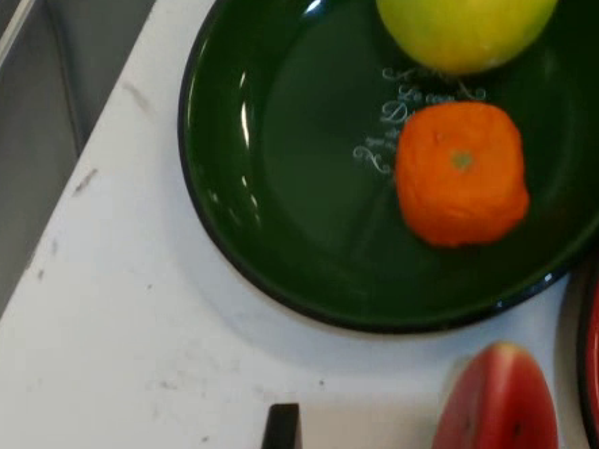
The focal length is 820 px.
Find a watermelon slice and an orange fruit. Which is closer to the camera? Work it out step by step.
Watermelon slice: at (491, 421), depth ≈ 28.9 cm
Orange fruit: at (463, 175), depth ≈ 34.9 cm
Compare the depths: 28.9 < 34.9
Closer: watermelon slice
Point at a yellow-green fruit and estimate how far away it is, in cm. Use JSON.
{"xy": [467, 6], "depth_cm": 34.6}
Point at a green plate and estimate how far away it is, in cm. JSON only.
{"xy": [290, 137], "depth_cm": 42.3}
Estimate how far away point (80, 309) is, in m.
0.434
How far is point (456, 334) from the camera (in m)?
0.384
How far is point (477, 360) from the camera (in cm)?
31.5
